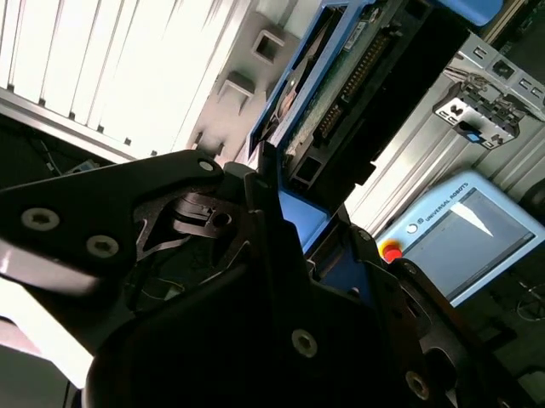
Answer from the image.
Input: Is the point at (170, 43) further away from the camera than the point at (525, 355)?
A. Yes
B. No
Output: B
Input: Is the point at (316, 195) in excess of 6 cm from the lens?
A. Yes
B. No
Output: A
Input: distance from camera to the point at (377, 237)?
A. 57 cm
B. 95 cm
Output: A
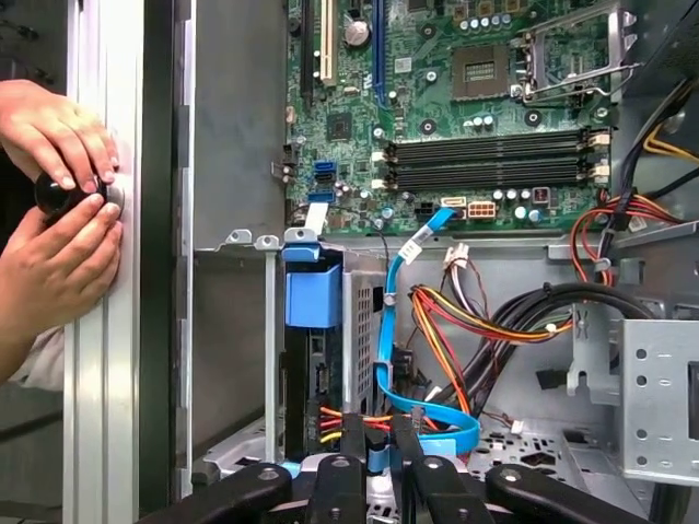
Input: Is the point at (567, 130) further away from the camera than the point at (66, 491)?
A. No
B. Yes
Output: A
Input: Is the point at (474, 170) in excess of 56 cm from the lens?
A. No
B. Yes
Output: A
Input: distance from camera to the point at (112, 144)?
A. 44 cm
B. 94 cm
C. 65 cm
Output: A
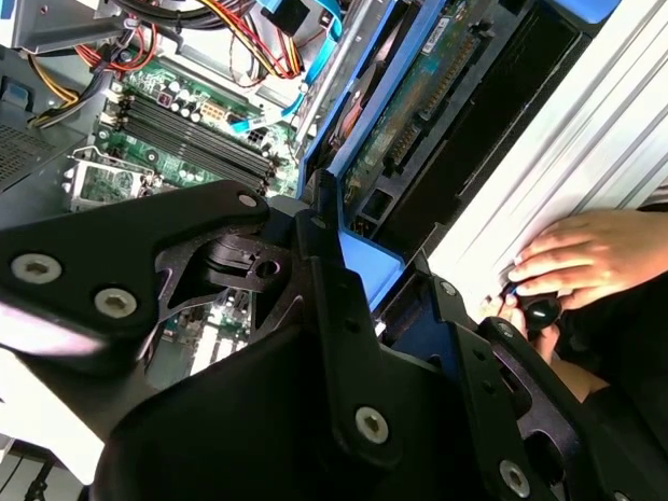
Input: Is the point at (174, 82) further away from the camera than the point at (391, 194)?
A. Yes
B. No
Output: A
Input: Is the point at (589, 294) in excess of 19 cm from the lens?
A. No
B. Yes
Output: B
Input: distance from camera to the point at (352, 294)?
A. 9 cm
B. 4 cm
Output: A
